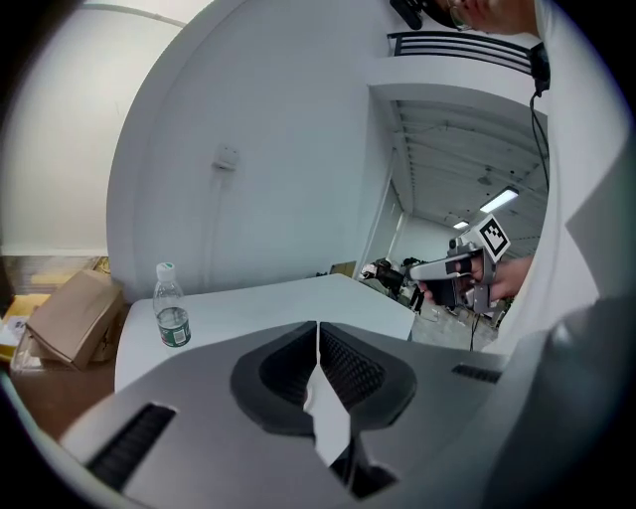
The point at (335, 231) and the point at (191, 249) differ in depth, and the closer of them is the point at (191, 249).
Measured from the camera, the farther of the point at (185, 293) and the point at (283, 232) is the point at (283, 232).
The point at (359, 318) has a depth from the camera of 58.9 cm.
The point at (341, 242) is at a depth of 137.7 cm.
